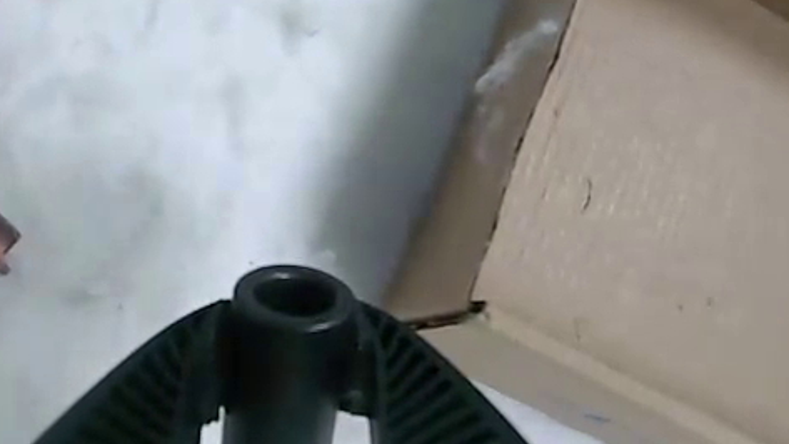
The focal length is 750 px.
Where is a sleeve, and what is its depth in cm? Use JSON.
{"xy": [286, 413], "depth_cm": 11.9}
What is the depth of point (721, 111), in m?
0.21
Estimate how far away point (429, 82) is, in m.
0.20
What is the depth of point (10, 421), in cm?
15.9
